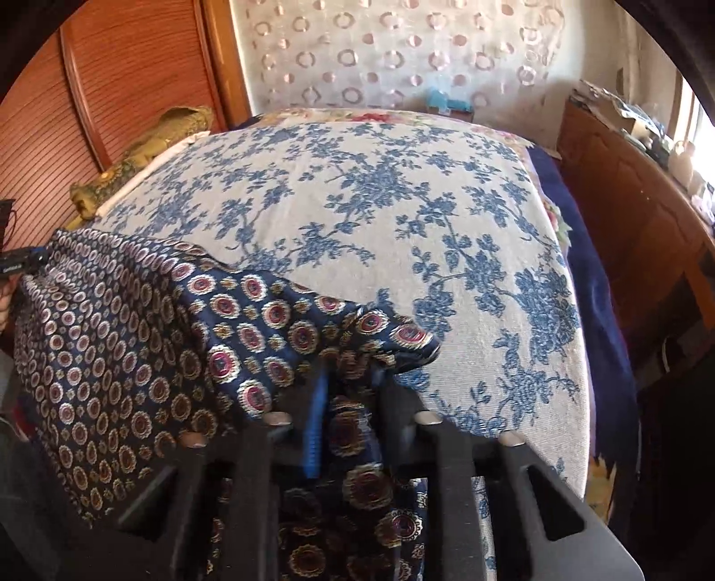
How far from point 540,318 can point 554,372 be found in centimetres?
3.6

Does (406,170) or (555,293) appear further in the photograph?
(406,170)

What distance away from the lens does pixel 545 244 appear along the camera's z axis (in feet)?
0.563

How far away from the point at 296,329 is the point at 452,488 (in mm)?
103

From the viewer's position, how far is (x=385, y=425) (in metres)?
0.079

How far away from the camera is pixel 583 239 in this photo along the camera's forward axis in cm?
54.7

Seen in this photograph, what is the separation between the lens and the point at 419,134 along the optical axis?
0.301 m

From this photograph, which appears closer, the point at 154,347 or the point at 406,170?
the point at 154,347

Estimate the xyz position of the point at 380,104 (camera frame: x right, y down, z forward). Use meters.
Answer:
(0.222, -1.403, 1.654)

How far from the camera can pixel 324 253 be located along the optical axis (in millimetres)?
181

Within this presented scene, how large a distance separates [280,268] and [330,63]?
82.90 inches

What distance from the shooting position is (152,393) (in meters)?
0.121

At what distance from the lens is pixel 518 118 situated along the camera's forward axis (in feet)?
4.474

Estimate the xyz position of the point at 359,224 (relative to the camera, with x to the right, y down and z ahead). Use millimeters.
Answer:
(6, -52, 195)

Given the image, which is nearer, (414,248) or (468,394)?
(468,394)

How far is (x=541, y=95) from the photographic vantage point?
114.5 centimetres

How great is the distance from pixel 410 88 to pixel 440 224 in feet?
6.396

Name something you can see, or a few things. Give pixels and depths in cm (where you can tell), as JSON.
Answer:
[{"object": "long wooden sideboard", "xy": [634, 209]}, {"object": "bed", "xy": [401, 200], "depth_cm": 21.0}]
